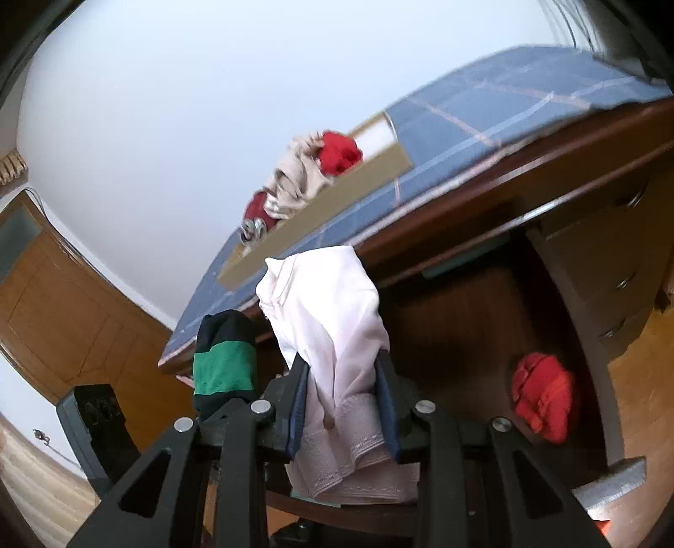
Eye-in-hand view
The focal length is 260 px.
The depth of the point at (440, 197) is 172mm.
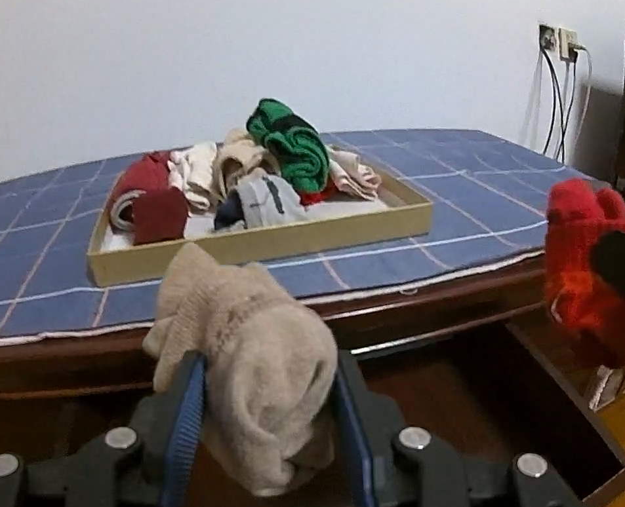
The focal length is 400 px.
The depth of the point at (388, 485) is 68mm.
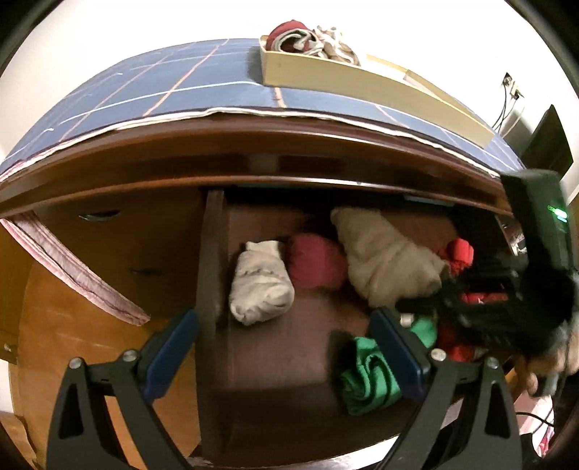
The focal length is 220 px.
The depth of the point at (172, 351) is 78mm.
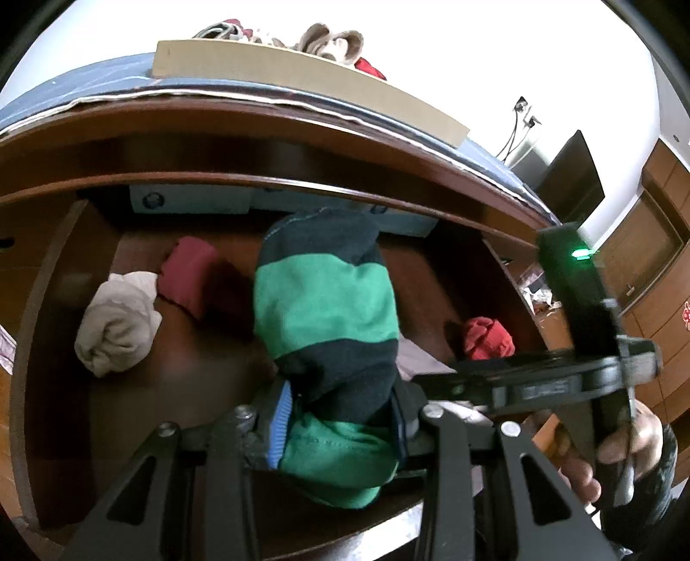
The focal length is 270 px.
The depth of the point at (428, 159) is 169mm.
